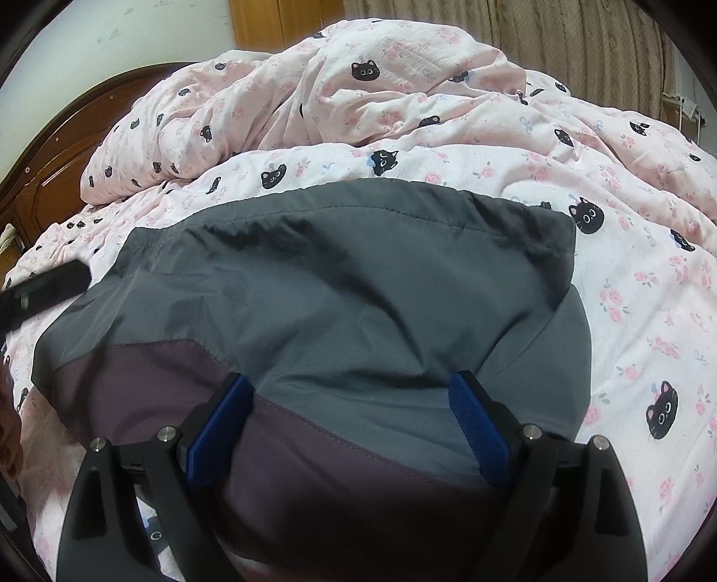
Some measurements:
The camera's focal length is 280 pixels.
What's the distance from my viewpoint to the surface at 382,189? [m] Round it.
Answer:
0.12
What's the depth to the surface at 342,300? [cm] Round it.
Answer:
12
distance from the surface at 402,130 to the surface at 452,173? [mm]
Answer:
112
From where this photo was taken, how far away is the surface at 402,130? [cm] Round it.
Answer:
24
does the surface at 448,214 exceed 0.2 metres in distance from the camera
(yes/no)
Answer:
No
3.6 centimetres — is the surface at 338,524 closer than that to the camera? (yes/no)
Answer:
No
